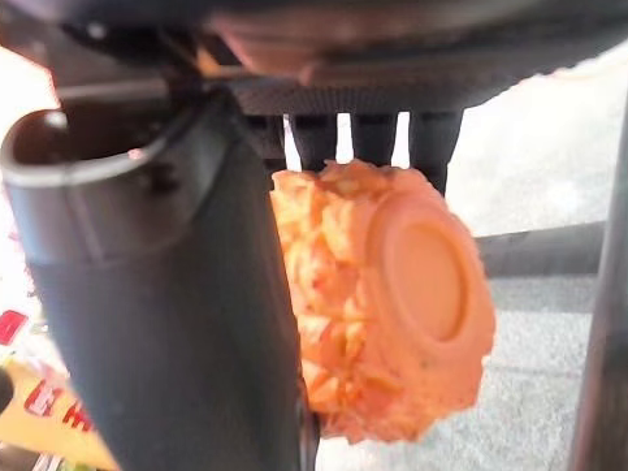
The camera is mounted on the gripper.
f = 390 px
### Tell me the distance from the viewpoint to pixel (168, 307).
Pixel (168, 307) sits about 4.9 cm away.

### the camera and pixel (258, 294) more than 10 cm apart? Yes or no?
No.

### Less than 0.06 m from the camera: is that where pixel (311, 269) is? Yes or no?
No.

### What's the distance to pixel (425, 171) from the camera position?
I'd say 12.6 cm.

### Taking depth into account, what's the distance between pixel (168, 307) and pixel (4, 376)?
It's about 13.7 cm.

